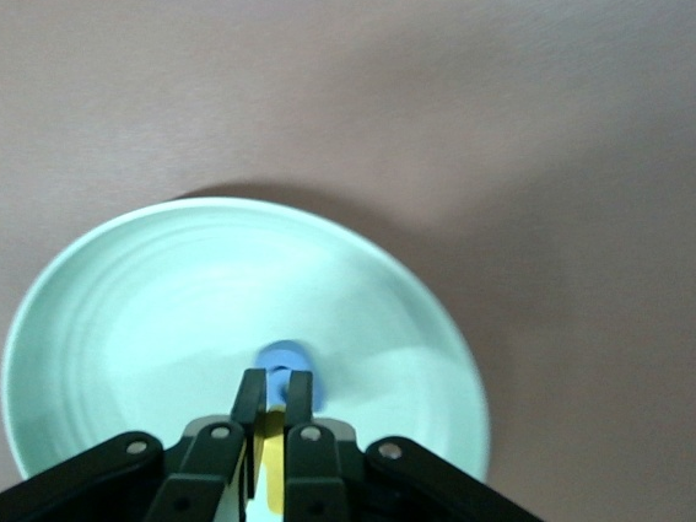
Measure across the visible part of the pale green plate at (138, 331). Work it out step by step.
True size ≈ 17.8 cm
Edges: (9, 336), (462, 338)
Size in the image = √((462 − 9)² + (338 − 336)²) = 453 px
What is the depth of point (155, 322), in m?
0.209
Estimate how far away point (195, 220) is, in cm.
18.4
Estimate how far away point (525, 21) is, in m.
0.170
